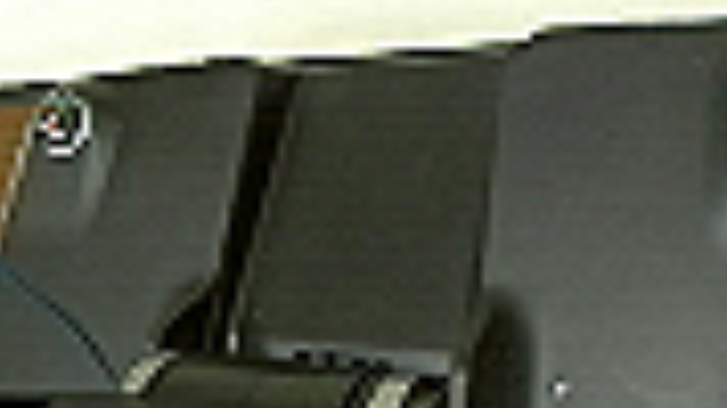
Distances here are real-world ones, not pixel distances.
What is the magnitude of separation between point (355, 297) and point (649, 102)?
225 millimetres

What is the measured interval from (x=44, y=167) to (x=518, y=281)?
41.5 cm

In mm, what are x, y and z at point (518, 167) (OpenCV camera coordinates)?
(96, -22, 455)

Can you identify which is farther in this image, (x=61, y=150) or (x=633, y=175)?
(x=61, y=150)

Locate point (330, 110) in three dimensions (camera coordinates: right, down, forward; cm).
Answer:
(-2.5, -7.3, 58.8)

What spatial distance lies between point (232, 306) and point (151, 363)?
0.12 meters

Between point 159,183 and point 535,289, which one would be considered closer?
point 535,289

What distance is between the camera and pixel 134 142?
600 mm

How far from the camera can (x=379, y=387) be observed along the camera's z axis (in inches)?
14.21

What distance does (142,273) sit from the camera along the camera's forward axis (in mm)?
548

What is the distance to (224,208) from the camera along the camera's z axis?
540 millimetres

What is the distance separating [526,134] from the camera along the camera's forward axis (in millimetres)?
461

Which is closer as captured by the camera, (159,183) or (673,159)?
(673,159)

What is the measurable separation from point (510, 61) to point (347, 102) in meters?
0.15

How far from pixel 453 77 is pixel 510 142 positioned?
0.11 meters

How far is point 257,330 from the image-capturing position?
0.52m

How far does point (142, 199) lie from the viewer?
575 mm

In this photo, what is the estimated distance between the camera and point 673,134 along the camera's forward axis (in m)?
0.43

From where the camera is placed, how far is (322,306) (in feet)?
1.68

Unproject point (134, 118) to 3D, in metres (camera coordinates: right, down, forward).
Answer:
(-0.182, -0.068, 0.609)

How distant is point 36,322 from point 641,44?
482 mm
